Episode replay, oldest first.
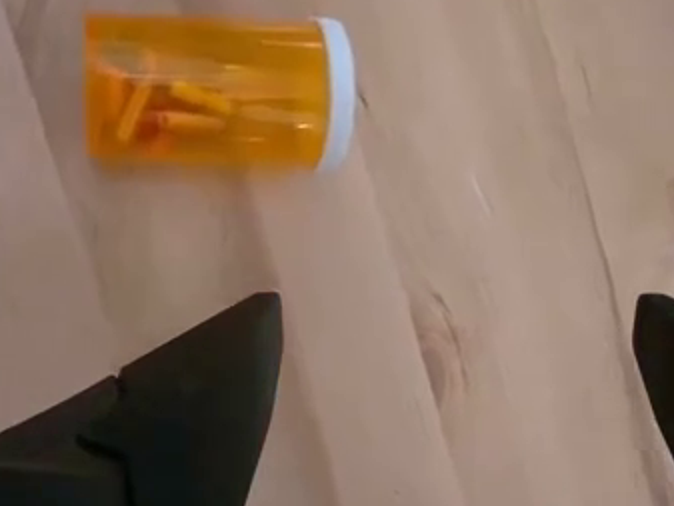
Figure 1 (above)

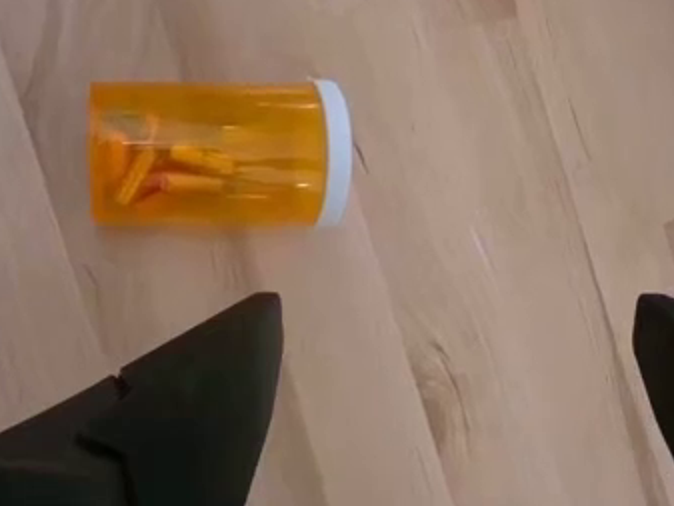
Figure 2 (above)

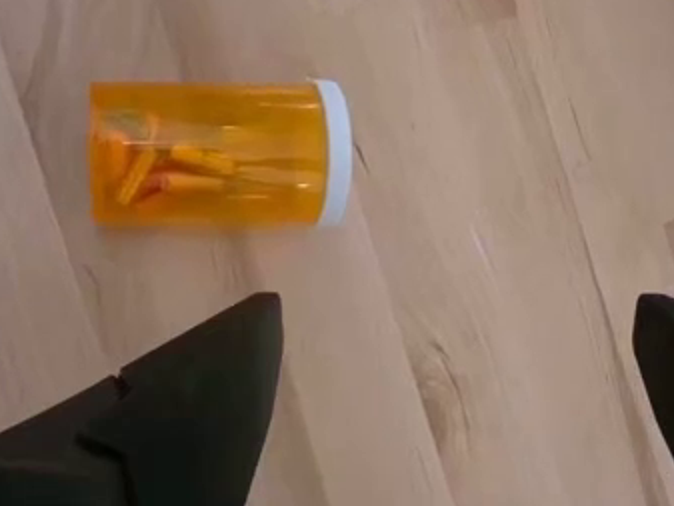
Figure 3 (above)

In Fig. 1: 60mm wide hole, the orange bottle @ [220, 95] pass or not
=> yes
